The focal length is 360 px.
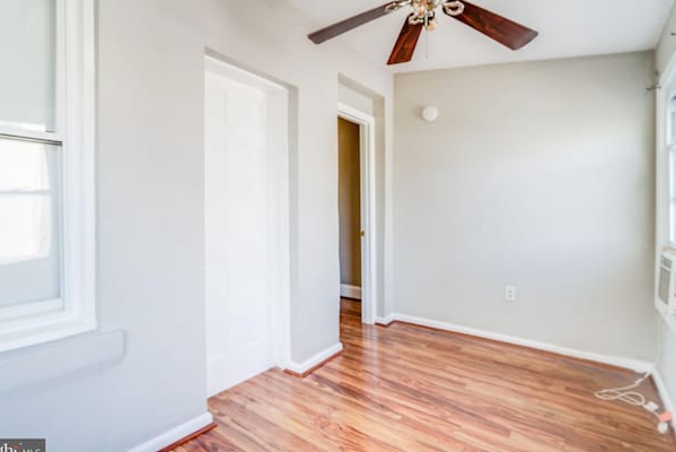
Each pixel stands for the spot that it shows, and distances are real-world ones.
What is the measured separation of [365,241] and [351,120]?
3.78ft

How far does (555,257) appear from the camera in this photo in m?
2.96

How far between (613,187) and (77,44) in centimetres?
337

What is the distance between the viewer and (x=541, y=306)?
3.04 m

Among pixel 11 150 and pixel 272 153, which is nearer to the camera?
pixel 11 150

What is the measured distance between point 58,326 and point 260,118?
1643 mm

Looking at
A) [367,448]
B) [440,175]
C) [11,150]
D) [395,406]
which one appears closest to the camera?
[11,150]

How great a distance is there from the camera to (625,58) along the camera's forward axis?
2683 mm

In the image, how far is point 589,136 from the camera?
2803 mm

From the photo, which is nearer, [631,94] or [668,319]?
[668,319]

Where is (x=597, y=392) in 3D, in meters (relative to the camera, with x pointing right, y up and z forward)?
(1.65, -1.06, 2.37)

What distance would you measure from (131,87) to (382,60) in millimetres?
2201

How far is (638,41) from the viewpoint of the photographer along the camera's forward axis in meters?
2.52

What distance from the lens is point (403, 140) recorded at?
3579 mm

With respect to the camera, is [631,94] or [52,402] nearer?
[52,402]

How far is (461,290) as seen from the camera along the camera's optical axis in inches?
133

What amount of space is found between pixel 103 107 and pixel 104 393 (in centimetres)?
117

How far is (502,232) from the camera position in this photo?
3154 millimetres

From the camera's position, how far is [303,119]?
247 cm

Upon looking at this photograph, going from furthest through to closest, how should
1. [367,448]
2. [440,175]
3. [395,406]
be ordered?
[440,175]
[395,406]
[367,448]

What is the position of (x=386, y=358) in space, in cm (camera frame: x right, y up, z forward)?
(37, -101, 281)

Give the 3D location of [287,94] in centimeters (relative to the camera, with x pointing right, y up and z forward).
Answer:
(-35, 89, 245)

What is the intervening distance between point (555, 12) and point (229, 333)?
2825mm
